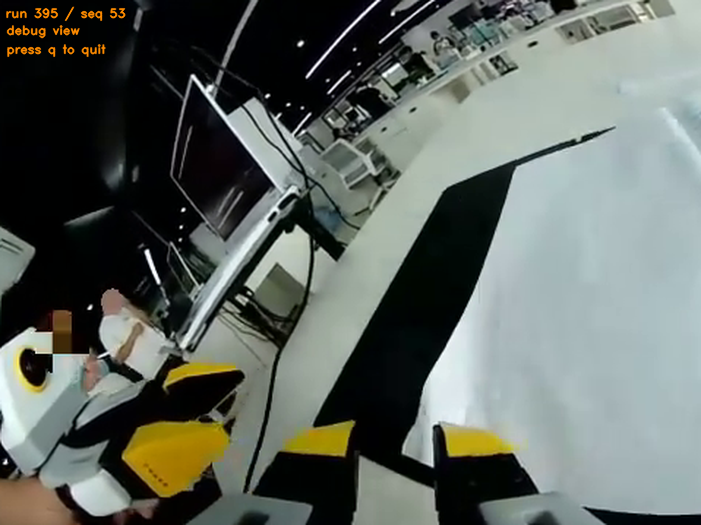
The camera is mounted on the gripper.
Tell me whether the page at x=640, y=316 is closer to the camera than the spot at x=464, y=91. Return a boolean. true
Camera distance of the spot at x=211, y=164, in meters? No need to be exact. 0.48
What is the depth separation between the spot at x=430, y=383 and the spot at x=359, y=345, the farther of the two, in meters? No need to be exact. 0.10
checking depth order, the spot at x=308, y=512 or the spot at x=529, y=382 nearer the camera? spot at x=308, y=512
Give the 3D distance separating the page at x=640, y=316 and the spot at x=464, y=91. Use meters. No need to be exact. 3.11
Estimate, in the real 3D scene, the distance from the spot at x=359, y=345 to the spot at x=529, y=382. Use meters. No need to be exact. 0.17
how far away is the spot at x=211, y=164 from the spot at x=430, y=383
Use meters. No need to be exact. 0.49
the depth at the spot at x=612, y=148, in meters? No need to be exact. 0.18
